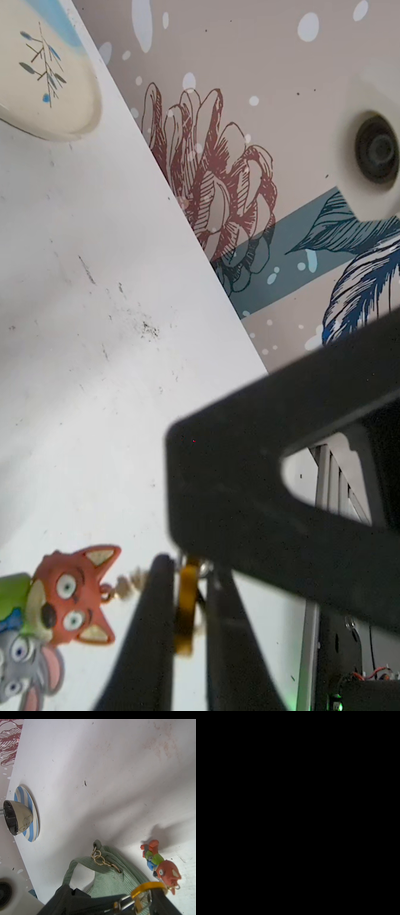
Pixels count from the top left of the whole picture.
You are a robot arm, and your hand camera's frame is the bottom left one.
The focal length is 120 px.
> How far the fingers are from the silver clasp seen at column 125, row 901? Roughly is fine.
about 0.02 m
